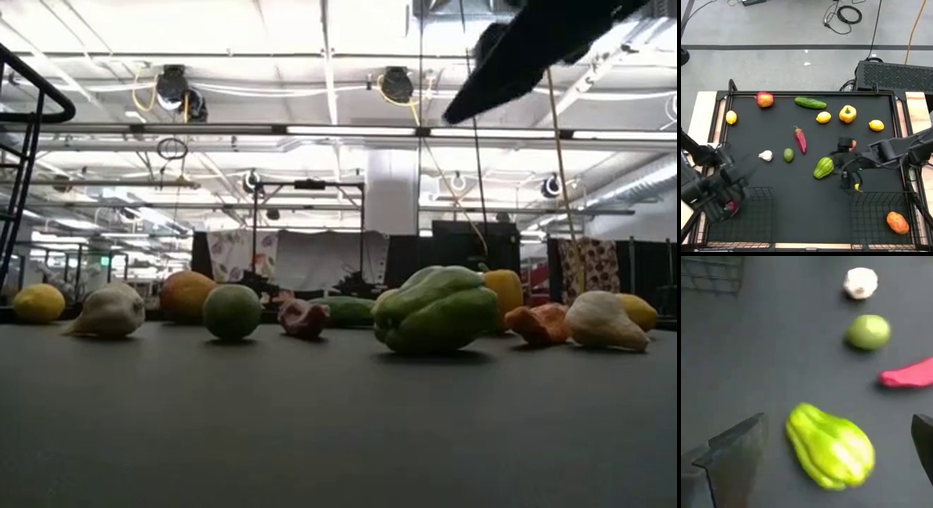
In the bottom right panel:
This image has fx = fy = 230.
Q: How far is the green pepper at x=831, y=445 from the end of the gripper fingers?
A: 11.6 centimeters, roughly.
